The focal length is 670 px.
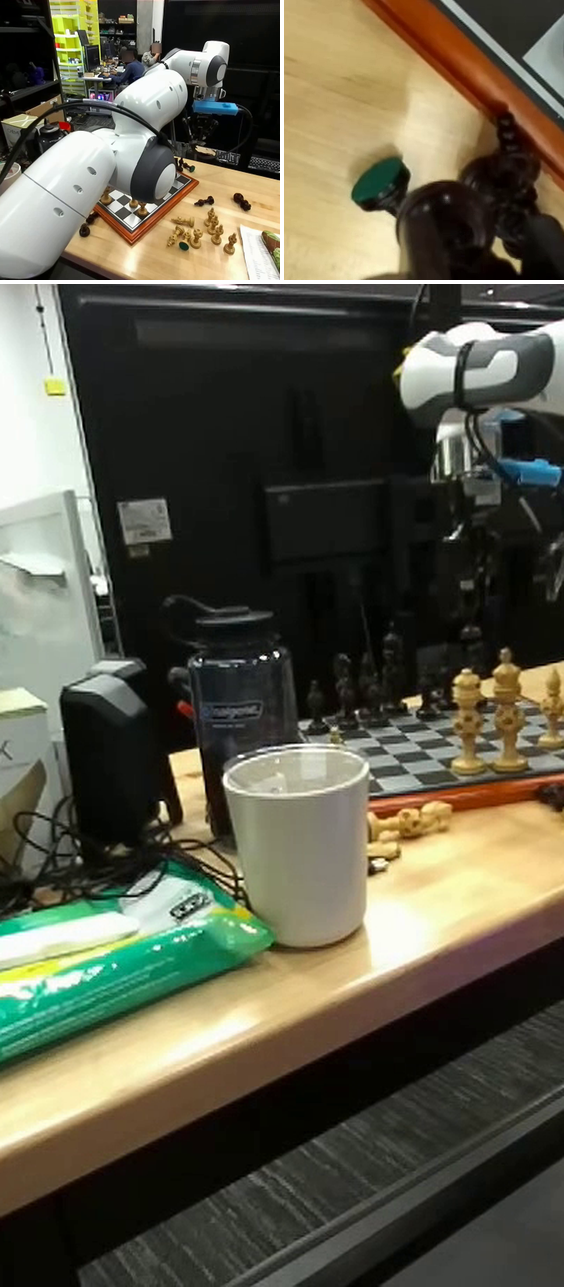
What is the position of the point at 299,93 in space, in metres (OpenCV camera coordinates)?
(-0.056, -0.021, 0.301)

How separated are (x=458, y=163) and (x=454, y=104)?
0.028m

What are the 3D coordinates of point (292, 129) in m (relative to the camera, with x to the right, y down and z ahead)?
(-0.060, -0.005, 0.304)

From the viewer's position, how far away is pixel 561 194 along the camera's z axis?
1.054 feet

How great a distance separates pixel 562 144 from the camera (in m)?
0.303

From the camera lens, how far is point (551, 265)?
0.151 m

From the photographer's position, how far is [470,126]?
313mm

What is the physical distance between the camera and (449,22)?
0.934 feet

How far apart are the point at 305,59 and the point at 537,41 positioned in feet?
0.327

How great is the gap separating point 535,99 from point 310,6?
10.4 cm

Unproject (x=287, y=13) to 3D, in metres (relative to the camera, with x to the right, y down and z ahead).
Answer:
(-0.060, -0.055, 0.293)

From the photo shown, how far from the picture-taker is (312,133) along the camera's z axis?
30.6 centimetres

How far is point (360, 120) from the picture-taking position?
0.307 metres

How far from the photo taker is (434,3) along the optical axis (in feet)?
0.916

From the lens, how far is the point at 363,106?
306 millimetres

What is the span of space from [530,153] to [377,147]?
69 mm

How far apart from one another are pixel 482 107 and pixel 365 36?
60 millimetres

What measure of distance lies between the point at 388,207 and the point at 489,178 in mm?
46
